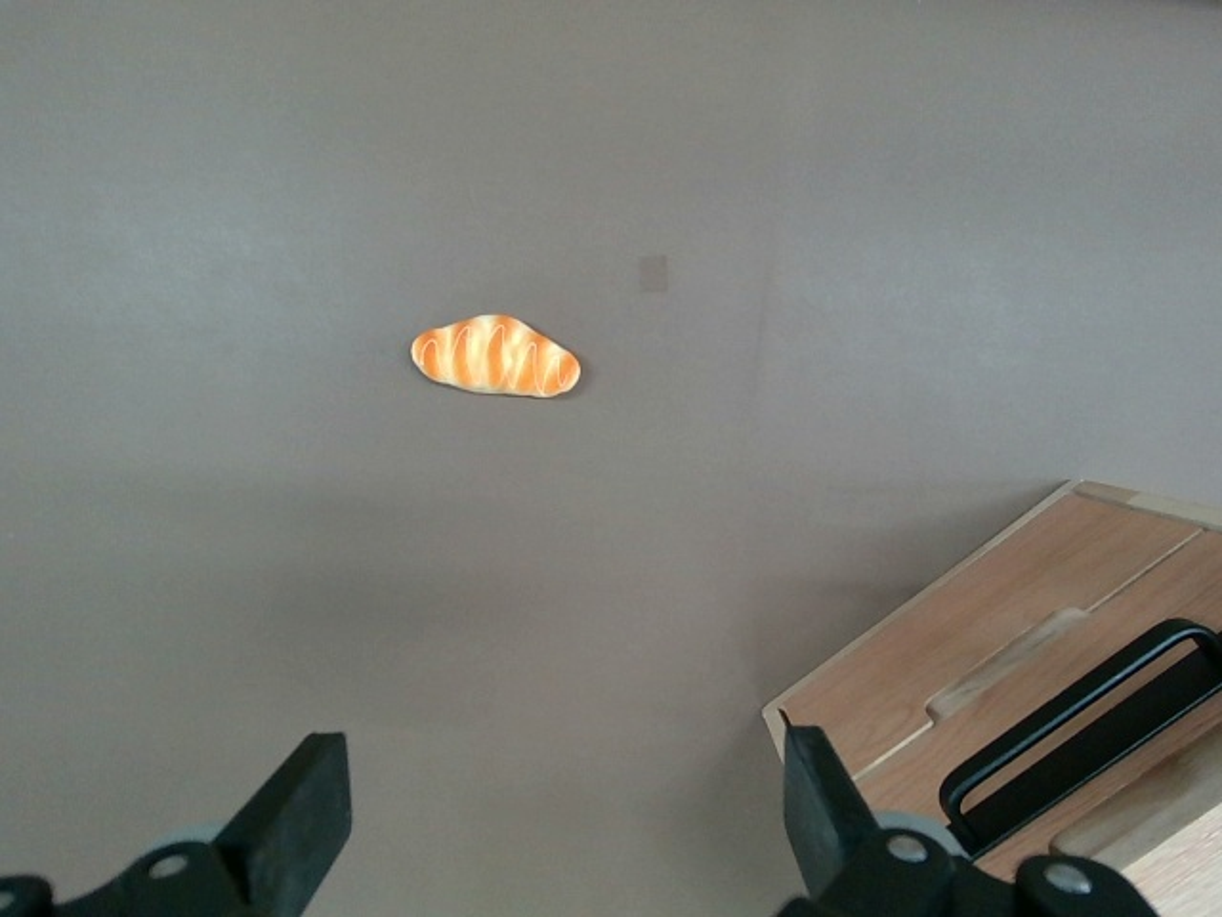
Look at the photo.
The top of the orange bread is 2.1 cm above the table.
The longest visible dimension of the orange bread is 13.3 cm.
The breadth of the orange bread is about 6.2 cm.
